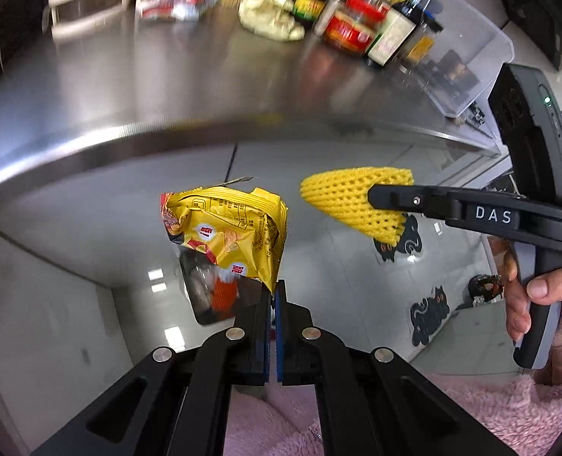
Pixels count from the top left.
camera range to the surface at 114,299: 68.8 cm
camera range to the surface at 156,124: 14.0 cm
camera range to the surface at 212,181: 30.5 cm
camera range to the surface at 218,139: 18.3 cm
camera range to the surface at 303,43: 28.6 cm
